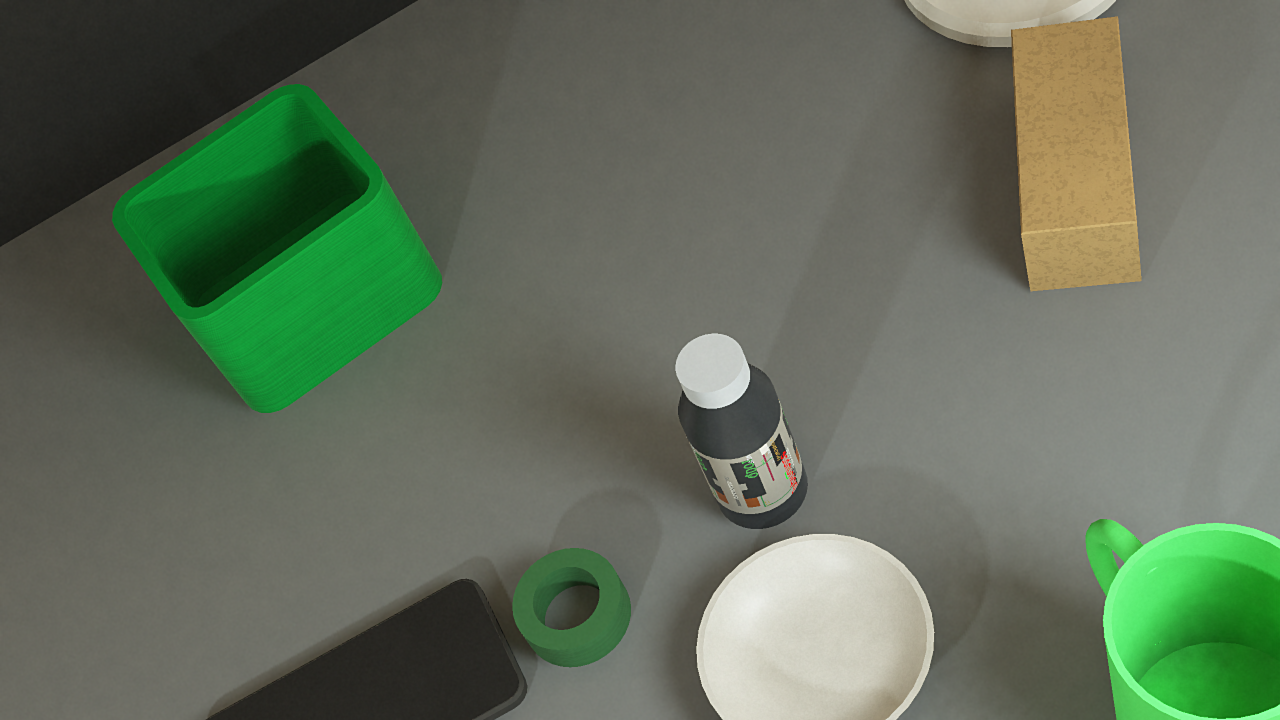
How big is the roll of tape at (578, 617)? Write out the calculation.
Actual span ≈ 5.5 cm
Opposite edges: (540, 559), (604, 655)
Apparent span = √((604 − 540)² + (655 − 559)²) = 115 px
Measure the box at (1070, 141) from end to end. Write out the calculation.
Actual span ≈ 13.5 cm
Opposite edges: (1060, 24), (1084, 285)
Apparent span = √((1084 − 1060)² + (285 − 24)²) = 262 px
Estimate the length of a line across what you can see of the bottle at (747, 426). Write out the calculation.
Actual span ≈ 4.3 cm
Opposite edges: (692, 449), (783, 412)
Apparent span = √((783 − 692)² + (449 − 412)²) = 98 px
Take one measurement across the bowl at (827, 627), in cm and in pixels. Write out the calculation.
Actual span ≈ 10.3 cm
Opposite edges: (700, 627), (933, 627)
Apparent span = 933 − 700 = 233 px
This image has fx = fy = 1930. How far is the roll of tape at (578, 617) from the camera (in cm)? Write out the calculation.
Distance = focal length × actual span / apparent span = 1930 × 5.5 / 115 = 92.3 cm
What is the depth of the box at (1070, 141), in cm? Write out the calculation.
Distance = focal length × actual span / apparent span = 1930 × 13.5 / 262 = 99.4 cm
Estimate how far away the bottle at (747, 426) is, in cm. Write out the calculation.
Distance = focal length × actual span / apparent span = 1930 × 4.3 / 98 = 84.7 cm
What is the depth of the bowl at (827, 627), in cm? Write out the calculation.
Distance = focal length × actual span / apparent span = 1930 × 10.3 / 233 = 85.3 cm
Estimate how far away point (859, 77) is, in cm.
103.8
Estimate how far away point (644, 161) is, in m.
1.04
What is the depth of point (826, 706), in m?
0.84
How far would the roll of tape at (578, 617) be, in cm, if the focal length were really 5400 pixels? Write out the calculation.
Distance = focal length × actual span / apparent span = 5400 × 5.5 / 115 = 258.3 cm
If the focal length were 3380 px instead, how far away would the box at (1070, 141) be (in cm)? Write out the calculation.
Distance = focal length × actual span / apparent span = 3380 × 13.5 / 262 = 174.2 cm
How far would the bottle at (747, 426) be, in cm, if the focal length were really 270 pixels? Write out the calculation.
Distance = focal length × actual span / apparent span = 270 × 4.3 / 98 = 11.8 cm
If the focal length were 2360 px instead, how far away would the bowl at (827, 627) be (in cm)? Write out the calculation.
Distance = focal length × actual span / apparent span = 2360 × 10.3 / 233 = 104.3 cm
